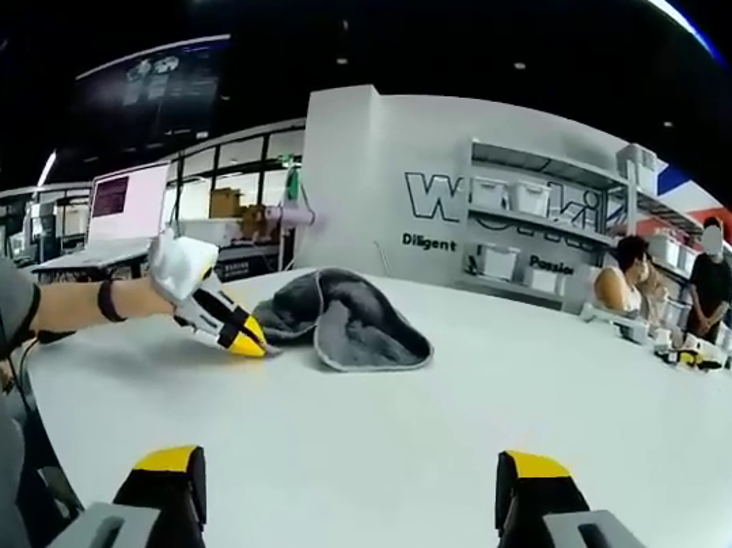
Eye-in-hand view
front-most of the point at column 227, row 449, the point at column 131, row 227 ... The point at column 227, row 449.
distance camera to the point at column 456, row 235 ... 105 inches.
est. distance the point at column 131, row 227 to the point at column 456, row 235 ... 102 inches.
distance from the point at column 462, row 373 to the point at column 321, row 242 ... 103 inches.
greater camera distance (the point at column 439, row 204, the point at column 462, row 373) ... The point at column 439, row 204.
